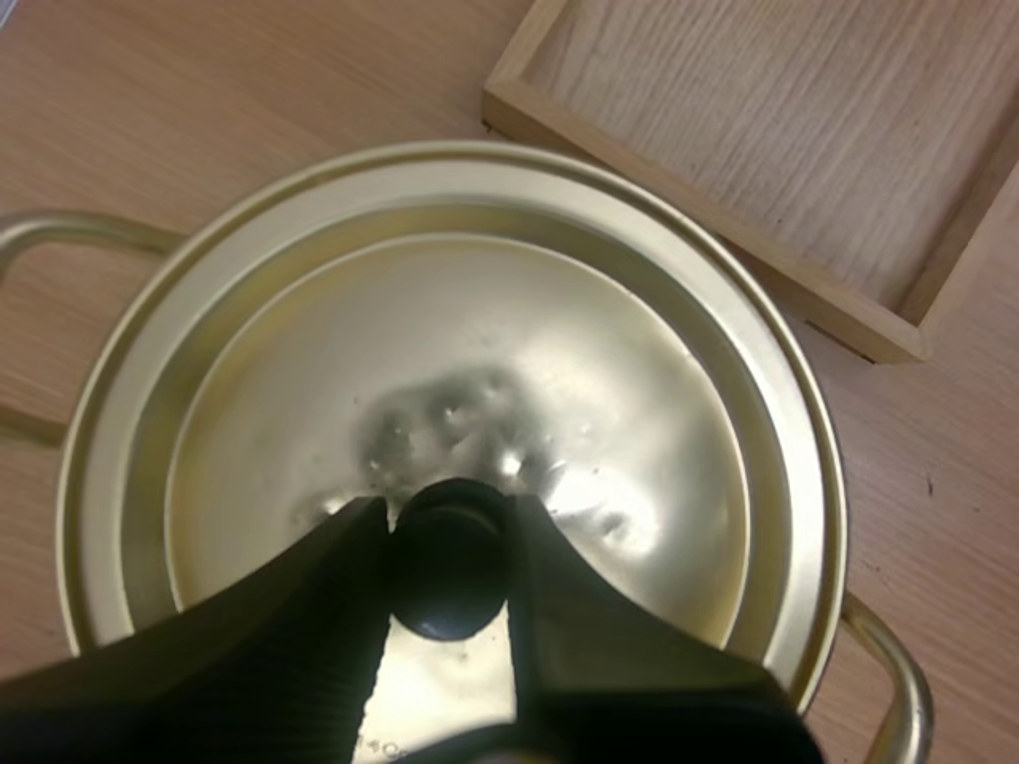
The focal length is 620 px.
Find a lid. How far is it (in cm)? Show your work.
Position in the image: (411, 317)
Edge pixels: (91, 380), (834, 440)
Apparent size = √((834 − 91)² + (440 − 380)²) = 745 px
Actual size ≈ 15.9 cm
Distance from the camera = focal length × actual size ÷ apparent size = 620 × 15.9 ÷ 745 = 13.2 cm
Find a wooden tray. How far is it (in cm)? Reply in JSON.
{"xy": [836, 134], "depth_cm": 20.4}
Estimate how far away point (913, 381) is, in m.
0.22
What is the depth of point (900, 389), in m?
0.22
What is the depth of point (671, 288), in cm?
13.7
